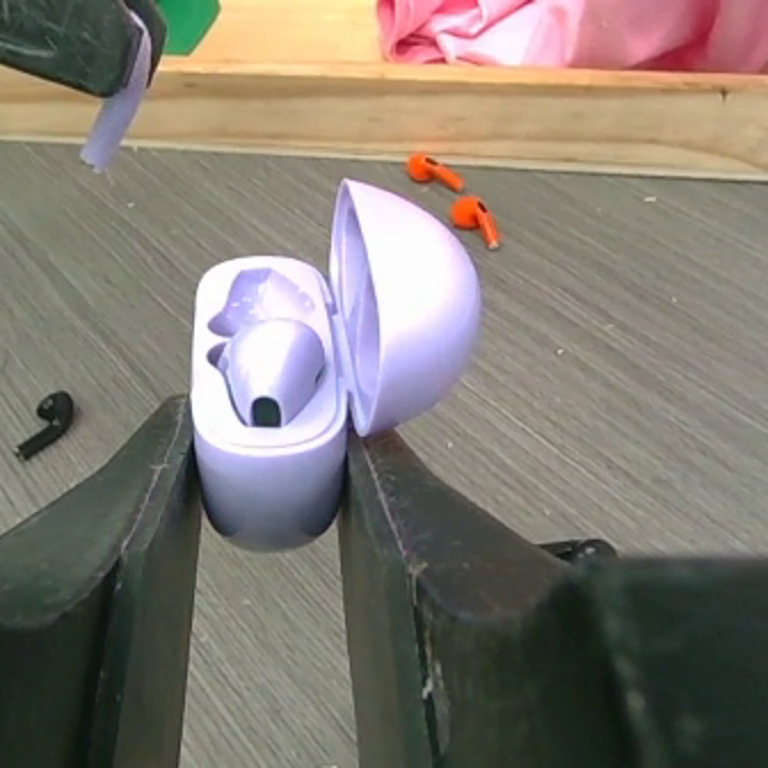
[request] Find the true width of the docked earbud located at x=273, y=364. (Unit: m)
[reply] around 0.013 meters
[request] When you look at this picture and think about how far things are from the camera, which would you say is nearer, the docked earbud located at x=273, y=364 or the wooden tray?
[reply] the docked earbud
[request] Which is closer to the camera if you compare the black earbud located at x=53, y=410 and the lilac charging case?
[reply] the lilac charging case
